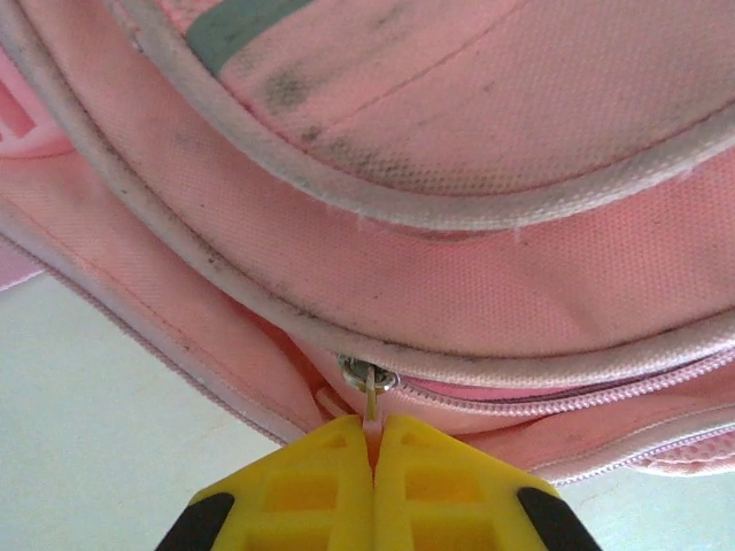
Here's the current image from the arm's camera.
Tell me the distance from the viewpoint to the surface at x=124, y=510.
That's 16.1 cm.
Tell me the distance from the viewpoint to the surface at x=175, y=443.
That's 16.4 cm.
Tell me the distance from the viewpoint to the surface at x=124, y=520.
That's 16.1 cm.
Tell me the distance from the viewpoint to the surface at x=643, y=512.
That's 21.2 cm.
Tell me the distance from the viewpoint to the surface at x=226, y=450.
That's 16.8 cm.
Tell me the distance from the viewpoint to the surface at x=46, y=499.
That's 15.5 cm.
